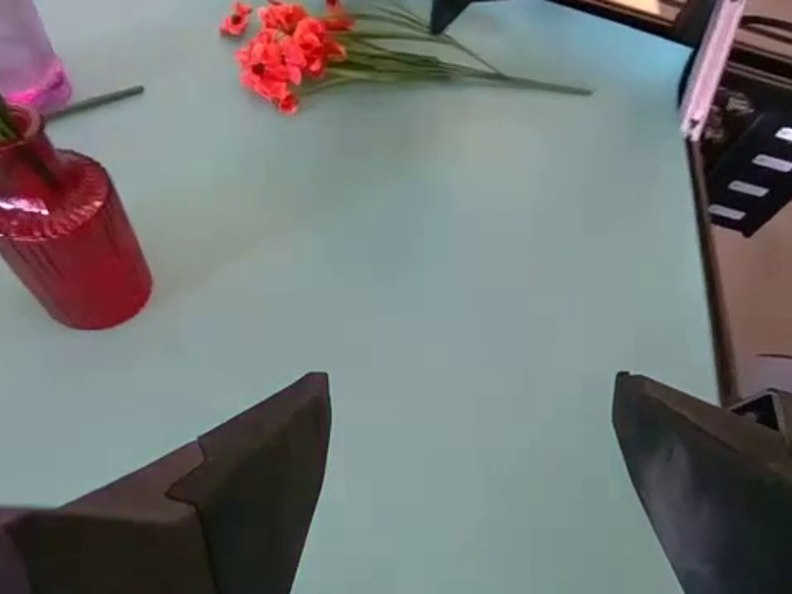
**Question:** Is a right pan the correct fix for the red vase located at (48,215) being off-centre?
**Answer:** no

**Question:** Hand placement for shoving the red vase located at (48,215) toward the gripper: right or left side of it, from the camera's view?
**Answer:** left

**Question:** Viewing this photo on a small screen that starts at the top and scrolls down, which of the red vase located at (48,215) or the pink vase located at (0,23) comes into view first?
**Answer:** the pink vase

